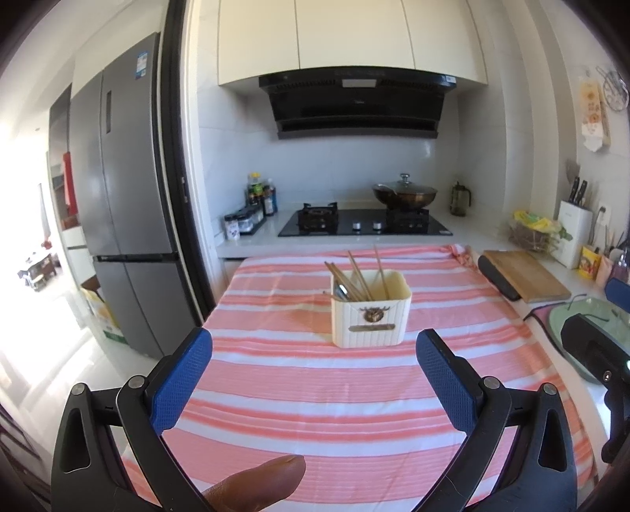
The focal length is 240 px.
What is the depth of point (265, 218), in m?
1.28
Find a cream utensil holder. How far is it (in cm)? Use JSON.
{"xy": [377, 322], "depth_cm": 46.0}
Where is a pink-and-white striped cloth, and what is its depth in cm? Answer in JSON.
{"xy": [370, 427], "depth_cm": 31.9}
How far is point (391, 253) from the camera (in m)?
0.84
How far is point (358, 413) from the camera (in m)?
0.35
